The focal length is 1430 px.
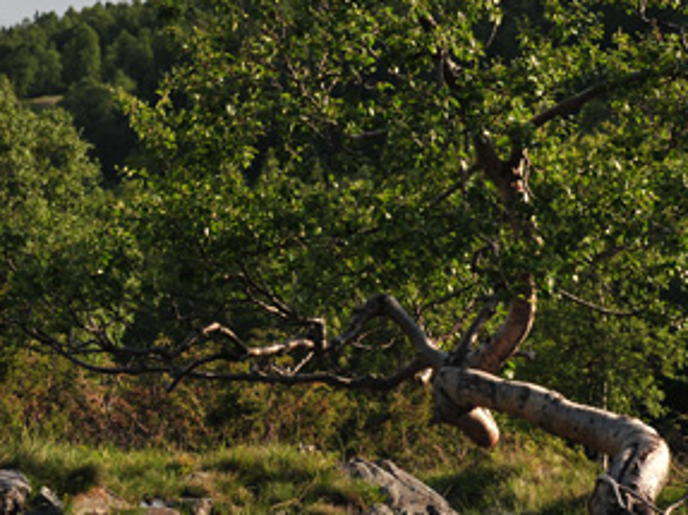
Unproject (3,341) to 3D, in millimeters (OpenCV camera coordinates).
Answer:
(-6072, 1497, 25334)

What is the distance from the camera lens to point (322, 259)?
18.2m

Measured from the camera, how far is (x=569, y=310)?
1630 inches

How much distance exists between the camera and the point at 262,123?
19.8 meters

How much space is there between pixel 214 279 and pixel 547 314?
2898 centimetres

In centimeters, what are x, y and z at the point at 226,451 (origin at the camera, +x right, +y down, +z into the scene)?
(-172, 280, 2096)

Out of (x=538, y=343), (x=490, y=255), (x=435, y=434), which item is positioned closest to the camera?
(x=490, y=255)

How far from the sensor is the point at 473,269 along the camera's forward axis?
17742 mm

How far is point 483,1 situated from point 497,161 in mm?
2177

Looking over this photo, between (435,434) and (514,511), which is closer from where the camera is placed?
(514,511)

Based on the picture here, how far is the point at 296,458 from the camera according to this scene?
20.7 metres

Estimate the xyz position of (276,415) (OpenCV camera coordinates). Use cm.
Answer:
(-128, 295, 2710)

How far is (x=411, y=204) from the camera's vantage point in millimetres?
17640

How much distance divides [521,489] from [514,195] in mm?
4821

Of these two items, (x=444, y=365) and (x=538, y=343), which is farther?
(x=538, y=343)

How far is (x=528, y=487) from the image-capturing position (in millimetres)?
20922

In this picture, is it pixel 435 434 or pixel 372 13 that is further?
pixel 435 434

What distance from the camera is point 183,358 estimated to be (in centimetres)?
2120

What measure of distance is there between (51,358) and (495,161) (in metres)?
12.6

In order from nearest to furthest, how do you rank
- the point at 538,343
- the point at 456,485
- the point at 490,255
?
1. the point at 490,255
2. the point at 456,485
3. the point at 538,343

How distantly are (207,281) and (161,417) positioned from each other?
22.6 feet

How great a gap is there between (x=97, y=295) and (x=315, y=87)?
13.6ft

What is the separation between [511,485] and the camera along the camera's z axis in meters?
21.0
